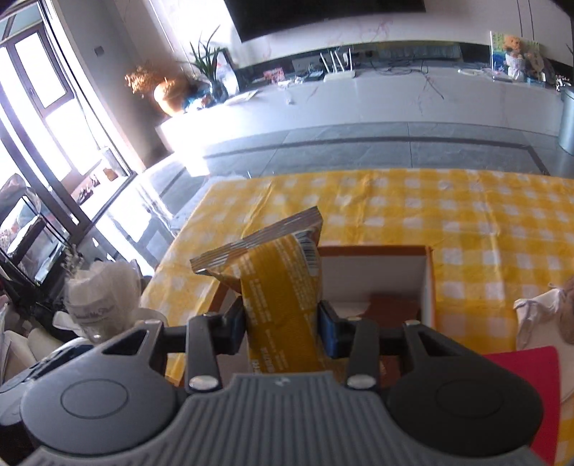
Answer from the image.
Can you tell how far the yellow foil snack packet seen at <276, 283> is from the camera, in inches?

The yellow foil snack packet seen at <276, 283> sits about 5.0 in away.

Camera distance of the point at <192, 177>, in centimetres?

Roughly 171.7 cm.

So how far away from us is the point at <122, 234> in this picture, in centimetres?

The camera is 155.9 cm from the point at <122, 234>.

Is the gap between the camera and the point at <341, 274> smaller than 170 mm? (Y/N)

N

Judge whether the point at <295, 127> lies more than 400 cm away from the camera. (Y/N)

N

